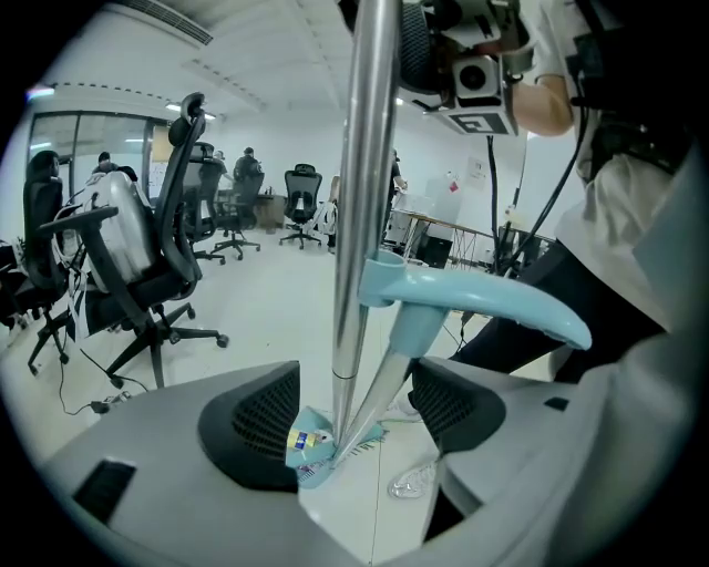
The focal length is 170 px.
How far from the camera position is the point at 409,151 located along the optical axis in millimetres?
2674

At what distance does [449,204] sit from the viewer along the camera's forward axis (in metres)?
2.871

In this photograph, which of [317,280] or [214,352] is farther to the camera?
[317,280]

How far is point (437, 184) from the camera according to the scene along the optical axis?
277.6cm

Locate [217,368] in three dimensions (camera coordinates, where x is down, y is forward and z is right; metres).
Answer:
(0.414, 0.589, -0.648)

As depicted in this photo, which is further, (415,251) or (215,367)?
(415,251)

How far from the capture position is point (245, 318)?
0.930 meters

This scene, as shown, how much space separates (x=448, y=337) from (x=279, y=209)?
369.5 cm

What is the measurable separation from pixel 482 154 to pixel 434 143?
1.051 m

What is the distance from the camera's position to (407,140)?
8.516 feet

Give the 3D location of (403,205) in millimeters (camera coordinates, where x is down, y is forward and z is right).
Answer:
(-1127, 2366, 709)

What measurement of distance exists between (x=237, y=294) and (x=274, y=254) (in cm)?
102.5

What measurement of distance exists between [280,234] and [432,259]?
9.369 feet

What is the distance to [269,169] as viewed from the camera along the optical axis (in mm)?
3009

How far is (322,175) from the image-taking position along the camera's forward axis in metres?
3.045

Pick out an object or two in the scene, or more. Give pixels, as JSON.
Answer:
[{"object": "vertical silver broom pole", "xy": [369, 166]}, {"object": "curved teal handle", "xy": [487, 302]}, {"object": "small yellow-and-blue wrapper", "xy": [300, 441]}]

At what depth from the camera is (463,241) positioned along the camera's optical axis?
3090 mm

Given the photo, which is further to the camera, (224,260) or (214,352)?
(224,260)
